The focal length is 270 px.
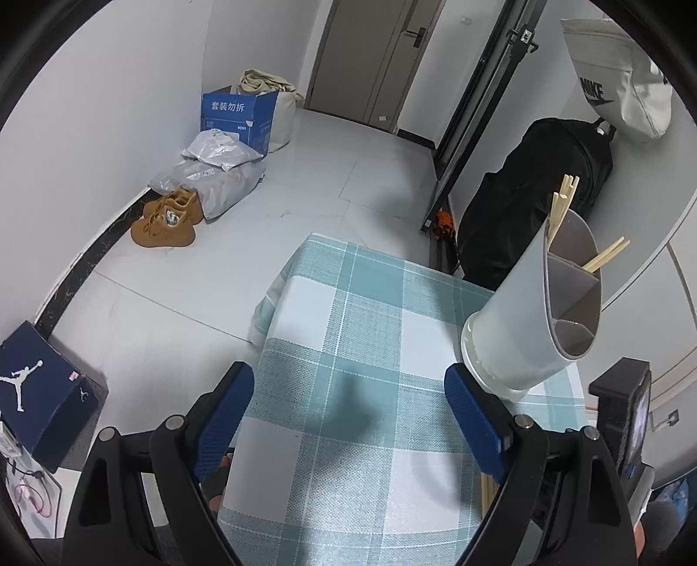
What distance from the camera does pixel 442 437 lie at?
20.6cm

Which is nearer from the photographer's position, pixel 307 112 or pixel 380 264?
pixel 380 264

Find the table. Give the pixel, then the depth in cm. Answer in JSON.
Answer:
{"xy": [349, 331], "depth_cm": 25.0}

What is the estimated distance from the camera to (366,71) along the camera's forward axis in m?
1.686

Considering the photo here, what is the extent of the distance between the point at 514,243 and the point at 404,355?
1.237ft

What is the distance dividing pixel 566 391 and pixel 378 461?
30.2cm

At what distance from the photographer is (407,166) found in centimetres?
165.3

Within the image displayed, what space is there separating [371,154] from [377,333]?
1.684 m

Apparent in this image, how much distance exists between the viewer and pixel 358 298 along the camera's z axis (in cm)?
27.7

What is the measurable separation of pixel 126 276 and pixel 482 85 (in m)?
2.205

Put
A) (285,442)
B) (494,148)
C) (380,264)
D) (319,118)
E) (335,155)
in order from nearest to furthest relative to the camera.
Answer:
1. (285,442)
2. (380,264)
3. (494,148)
4. (335,155)
5. (319,118)

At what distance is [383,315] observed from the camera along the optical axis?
0.896 ft

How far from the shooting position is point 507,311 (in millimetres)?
205

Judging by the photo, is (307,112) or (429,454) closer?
(429,454)

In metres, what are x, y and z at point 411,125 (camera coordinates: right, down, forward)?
(0.578, -1.551, 2.015)

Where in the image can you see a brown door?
(370, 57)

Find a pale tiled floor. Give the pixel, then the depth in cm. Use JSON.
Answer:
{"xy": [305, 183], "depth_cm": 117.1}

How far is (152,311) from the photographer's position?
2.016 ft

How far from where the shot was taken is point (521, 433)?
6.1cm

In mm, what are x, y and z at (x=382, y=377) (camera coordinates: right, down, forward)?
(31, 70, 230)
